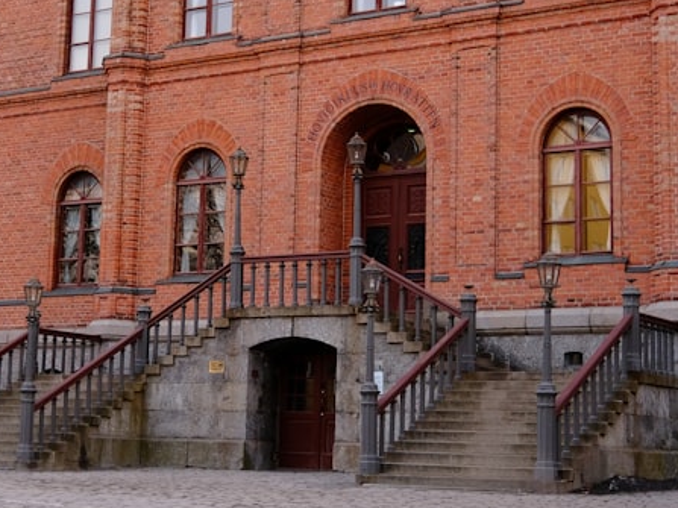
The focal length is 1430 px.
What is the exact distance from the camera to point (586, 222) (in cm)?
2192

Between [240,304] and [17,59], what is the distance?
9.08 metres

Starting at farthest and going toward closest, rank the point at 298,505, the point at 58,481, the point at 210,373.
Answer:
the point at 210,373, the point at 58,481, the point at 298,505

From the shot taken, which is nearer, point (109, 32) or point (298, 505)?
point (298, 505)

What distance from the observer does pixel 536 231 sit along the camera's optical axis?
22.1 metres

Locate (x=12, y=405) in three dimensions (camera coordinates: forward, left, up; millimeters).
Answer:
(23470, 5384, -2507)

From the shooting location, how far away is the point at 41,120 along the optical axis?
2798cm

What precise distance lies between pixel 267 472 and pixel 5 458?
4.04 metres

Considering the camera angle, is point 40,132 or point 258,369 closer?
point 258,369

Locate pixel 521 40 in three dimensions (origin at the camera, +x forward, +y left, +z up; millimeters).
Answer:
(22552, -2844, 3353)

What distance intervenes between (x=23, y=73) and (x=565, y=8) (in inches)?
457

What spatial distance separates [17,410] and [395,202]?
7.16 m

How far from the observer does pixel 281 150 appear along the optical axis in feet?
80.0

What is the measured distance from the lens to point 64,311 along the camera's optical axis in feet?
88.5

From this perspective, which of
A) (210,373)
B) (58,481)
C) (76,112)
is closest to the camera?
(58,481)

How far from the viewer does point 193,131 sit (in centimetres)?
2547

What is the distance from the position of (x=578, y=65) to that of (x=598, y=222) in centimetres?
241

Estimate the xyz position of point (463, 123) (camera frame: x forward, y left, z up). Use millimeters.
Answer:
(22793, -1963, 2069)

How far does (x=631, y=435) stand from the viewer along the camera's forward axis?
744 inches

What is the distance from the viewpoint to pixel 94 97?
2723 cm

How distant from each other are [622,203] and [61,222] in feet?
37.5

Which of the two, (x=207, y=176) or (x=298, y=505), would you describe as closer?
(x=298, y=505)

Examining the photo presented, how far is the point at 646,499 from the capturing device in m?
16.8
